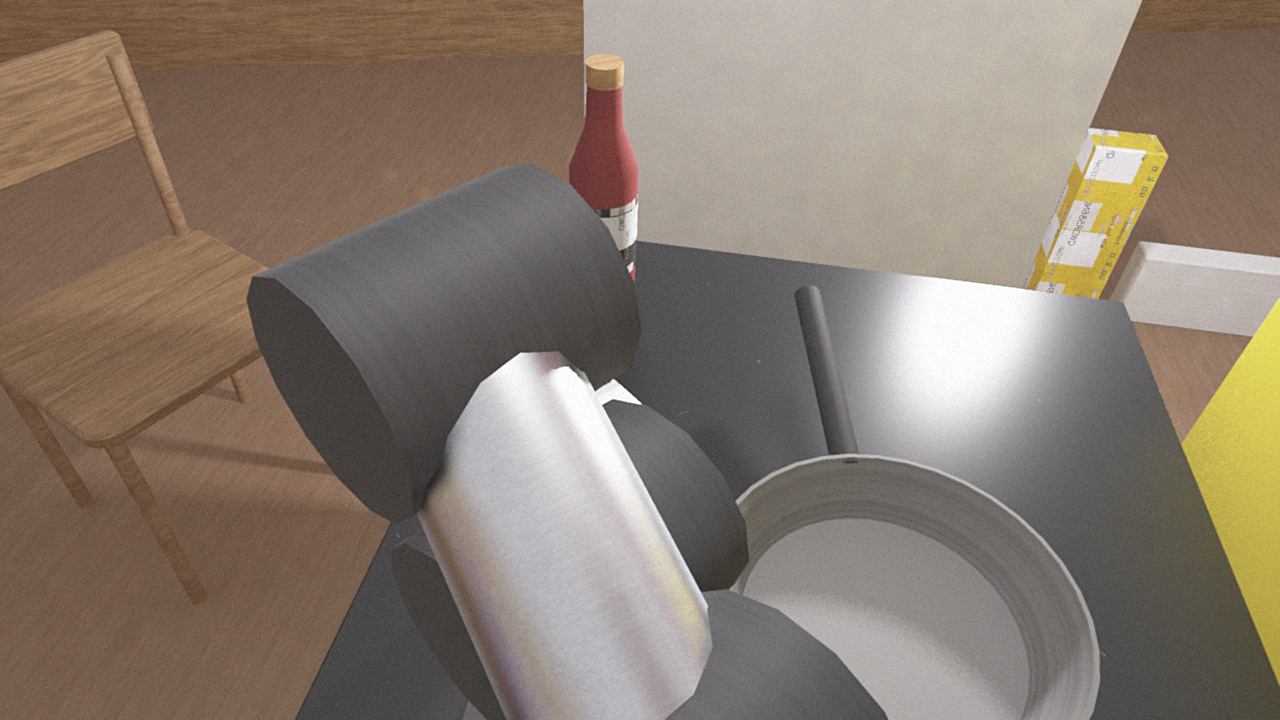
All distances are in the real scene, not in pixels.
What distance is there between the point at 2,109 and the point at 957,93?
142.1 cm

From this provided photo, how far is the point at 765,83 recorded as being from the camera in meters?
1.066

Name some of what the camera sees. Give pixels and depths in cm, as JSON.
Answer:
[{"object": "pan", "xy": [916, 576], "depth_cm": 59.5}]

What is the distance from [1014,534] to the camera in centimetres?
58.4

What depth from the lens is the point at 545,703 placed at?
0.892 feet

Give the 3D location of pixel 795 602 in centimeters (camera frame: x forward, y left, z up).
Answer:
(57.6, -10.5, -16.3)

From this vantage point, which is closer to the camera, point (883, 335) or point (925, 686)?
point (925, 686)

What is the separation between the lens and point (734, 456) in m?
0.678

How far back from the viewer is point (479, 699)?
36.5cm

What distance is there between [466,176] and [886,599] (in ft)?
7.991

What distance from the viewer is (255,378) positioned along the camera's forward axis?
204.4cm

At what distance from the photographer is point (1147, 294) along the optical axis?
2261 millimetres

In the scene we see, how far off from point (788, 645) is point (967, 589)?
358 millimetres

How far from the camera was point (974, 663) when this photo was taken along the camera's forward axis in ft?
1.796

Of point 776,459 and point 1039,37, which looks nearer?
point 776,459

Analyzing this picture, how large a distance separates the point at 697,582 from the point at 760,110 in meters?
0.855

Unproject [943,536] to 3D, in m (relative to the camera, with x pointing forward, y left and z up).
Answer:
(0.615, -0.218, -0.127)

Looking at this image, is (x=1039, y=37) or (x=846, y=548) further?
(x=1039, y=37)
